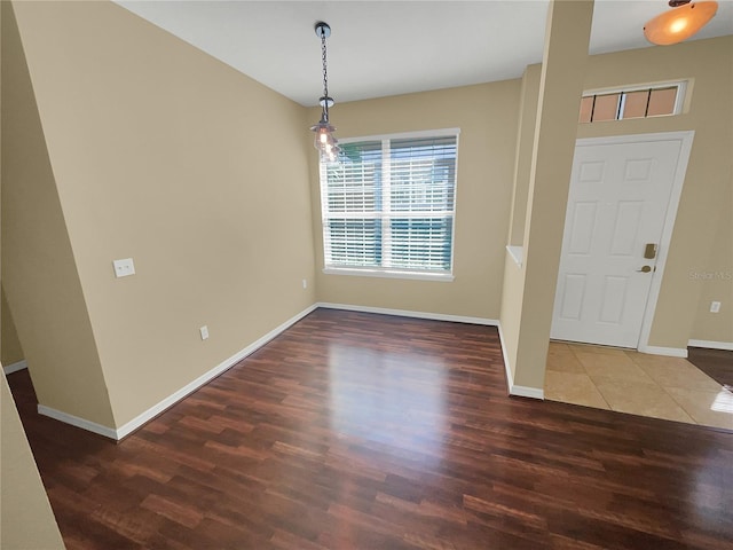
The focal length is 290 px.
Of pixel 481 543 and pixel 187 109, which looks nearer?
pixel 481 543

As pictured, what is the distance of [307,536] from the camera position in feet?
4.49

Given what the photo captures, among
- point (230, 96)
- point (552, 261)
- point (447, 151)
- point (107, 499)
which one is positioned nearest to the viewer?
point (107, 499)

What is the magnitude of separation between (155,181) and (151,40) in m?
0.94

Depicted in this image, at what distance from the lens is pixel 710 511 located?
4.70 feet

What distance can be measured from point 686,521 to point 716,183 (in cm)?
266

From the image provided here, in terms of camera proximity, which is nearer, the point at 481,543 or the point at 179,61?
the point at 481,543

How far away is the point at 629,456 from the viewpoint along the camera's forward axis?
5.73 feet

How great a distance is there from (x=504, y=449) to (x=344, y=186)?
3.32 meters

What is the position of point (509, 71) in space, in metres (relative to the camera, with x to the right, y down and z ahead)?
(1.39, -1.98, 2.85)

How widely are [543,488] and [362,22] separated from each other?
3.12 meters

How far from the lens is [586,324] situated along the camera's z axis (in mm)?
3051

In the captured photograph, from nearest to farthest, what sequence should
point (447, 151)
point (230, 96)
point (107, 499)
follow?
1. point (107, 499)
2. point (230, 96)
3. point (447, 151)

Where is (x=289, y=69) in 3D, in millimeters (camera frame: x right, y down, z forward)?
(-715, -1902, 2707)

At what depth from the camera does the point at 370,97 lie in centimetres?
349

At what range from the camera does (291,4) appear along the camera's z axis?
187 cm

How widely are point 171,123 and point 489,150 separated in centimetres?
303

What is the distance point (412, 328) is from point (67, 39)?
3.58 metres

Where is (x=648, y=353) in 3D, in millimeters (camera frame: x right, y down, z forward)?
(2773, 771, 2873)

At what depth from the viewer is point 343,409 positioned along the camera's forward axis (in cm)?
222

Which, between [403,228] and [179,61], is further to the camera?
[403,228]

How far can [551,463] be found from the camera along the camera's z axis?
1714 mm

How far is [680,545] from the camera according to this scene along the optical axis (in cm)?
129
